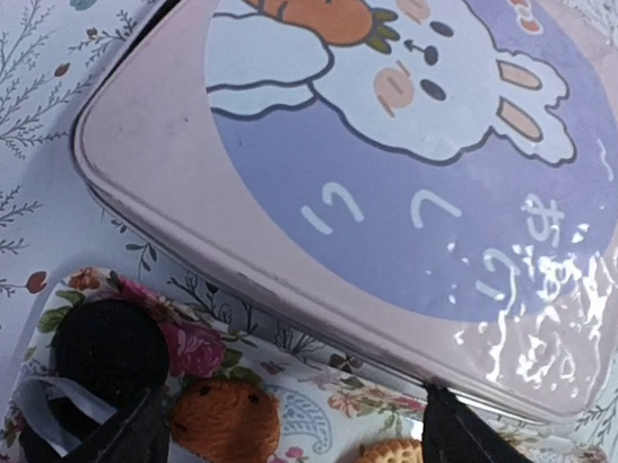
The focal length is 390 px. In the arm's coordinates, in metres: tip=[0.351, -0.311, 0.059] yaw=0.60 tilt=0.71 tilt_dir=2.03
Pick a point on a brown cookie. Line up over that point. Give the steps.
Brown cookie: at (225, 419)
Going straight down, the gripper lands at: (279, 379)
Gap right in the picture ~ -0.022 m
Gap up in the picture ~ -0.016 m
Picture right, in the arm's axes = (cos(yaw), sin(yaw)) = (cos(0.60), sin(0.60)) = (0.825, 0.565)
Picture up, in the arm's axes = (-sin(yaw), cos(yaw)) = (-0.565, 0.825)
Move = gap right * picture right + gap up * picture up = -0.022 * (0.825, 0.565) + (-0.016) * (-0.565, 0.825) = (-0.009, -0.026) m
Target = tip + move = (0.351, -0.311) + (-0.009, -0.026) = (0.342, -0.337) m
Length of the move = sqrt((-0.009)**2 + (-0.026)**2) = 0.028 m
Already lined up (within 0.02 m)? 0.028 >= 0.02, so no
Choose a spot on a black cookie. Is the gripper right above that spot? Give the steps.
Black cookie: at (110, 348)
Going straight down, the gripper lands at: (279, 379)
Gap right in the picture ~ -0.065 m
Gap up in the picture ~ 0.011 m
Picture right, in the arm's axes = (cos(yaw), sin(yaw)) = (cos(0.60), sin(0.60)) = (0.825, 0.565)
Picture up, in the arm's axes = (-sin(yaw), cos(yaw)) = (-0.565, 0.825)
Move = gap right * picture right + gap up * picture up = -0.065 * (0.825, 0.565) + 0.011 * (-0.565, 0.825) = (-0.060, -0.028) m
Target = tip + move = (0.351, -0.311) + (-0.060, -0.028) = (0.291, -0.339) m
Length of the move = sqrt((-0.060)**2 + (-0.028)**2) = 0.066 m
Lined up (within 0.02 m)? 0.066 >= 0.02, so no
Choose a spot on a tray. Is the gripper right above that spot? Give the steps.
Tray: at (336, 412)
Going straight down, the gripper lands at: (279, 379)
Gap right in the picture ~ 0.023 m
Gap up in the picture ~ -0.016 m
Picture right, in the arm's axes = (cos(yaw), sin(yaw)) = (cos(0.60), sin(0.60)) = (0.825, 0.565)
Picture up, in the arm's axes = (-sin(yaw), cos(yaw)) = (-0.565, 0.825)
Move = gap right * picture right + gap up * picture up = 0.023 * (0.825, 0.565) + (-0.016) * (-0.565, 0.825) = (0.028, 0.000) m
Target = tip + move = (0.351, -0.311) + (0.028, 0.000) = (0.379, -0.311) m
Length of the move = sqrt(0.028**2 + 0.000**2) = 0.028 m
Lined up (within 0.02 m)? 0.028 >= 0.02, so no
